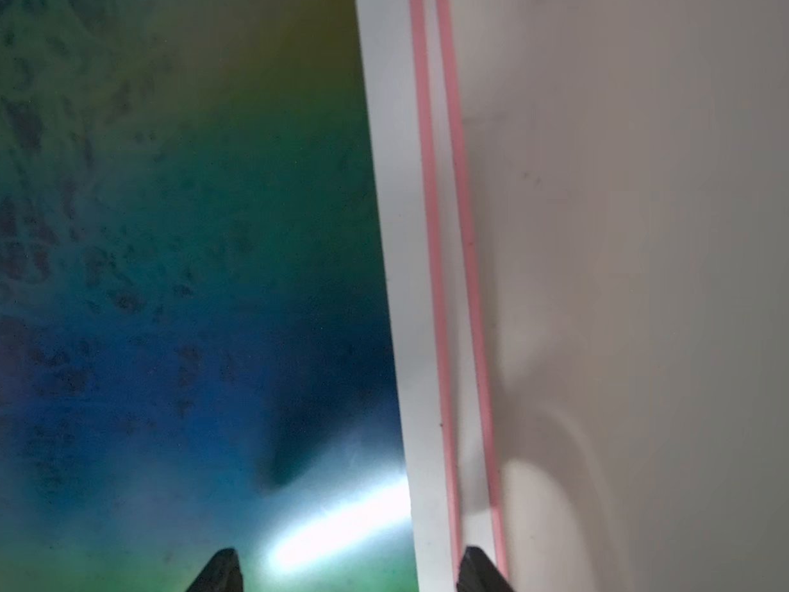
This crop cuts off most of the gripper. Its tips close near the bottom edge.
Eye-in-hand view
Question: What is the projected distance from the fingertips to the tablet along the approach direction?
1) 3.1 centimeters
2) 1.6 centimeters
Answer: 1) 3.1 centimeters

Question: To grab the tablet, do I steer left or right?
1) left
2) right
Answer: 1) left

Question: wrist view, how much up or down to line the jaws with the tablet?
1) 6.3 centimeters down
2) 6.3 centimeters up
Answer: 2) 6.3 centimeters up

